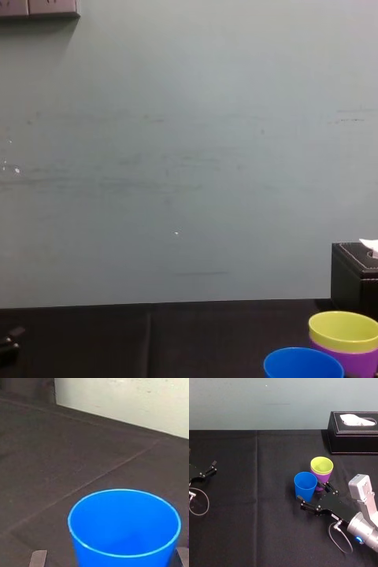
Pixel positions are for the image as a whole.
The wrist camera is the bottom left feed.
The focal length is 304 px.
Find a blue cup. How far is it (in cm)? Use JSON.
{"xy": [125, 549], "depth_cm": 21.9}
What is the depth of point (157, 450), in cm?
45.6
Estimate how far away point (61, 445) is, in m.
0.475
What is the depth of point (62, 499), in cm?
34.2
